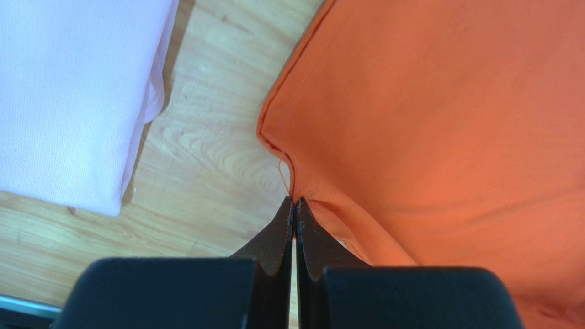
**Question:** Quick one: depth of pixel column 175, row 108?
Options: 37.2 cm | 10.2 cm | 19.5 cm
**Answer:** 19.5 cm

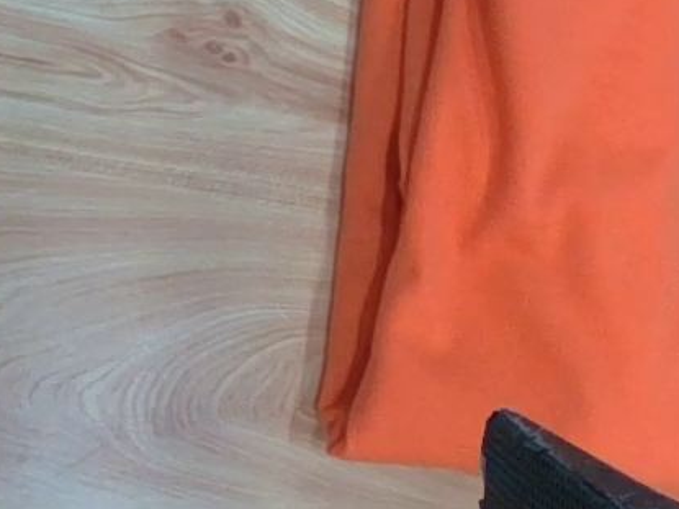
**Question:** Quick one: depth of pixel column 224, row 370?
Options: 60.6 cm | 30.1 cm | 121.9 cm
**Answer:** 30.1 cm

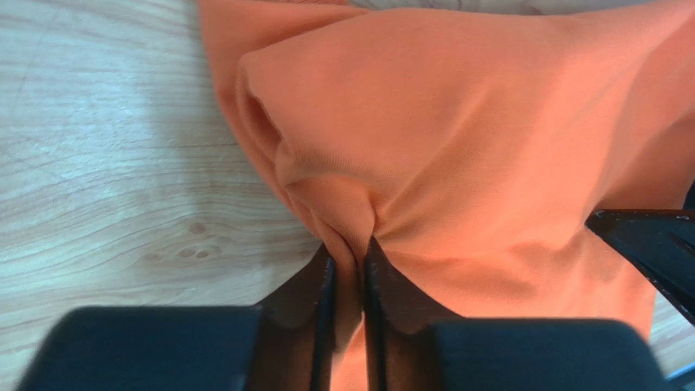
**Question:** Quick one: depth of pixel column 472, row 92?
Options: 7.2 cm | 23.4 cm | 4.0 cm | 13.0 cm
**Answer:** 13.0 cm

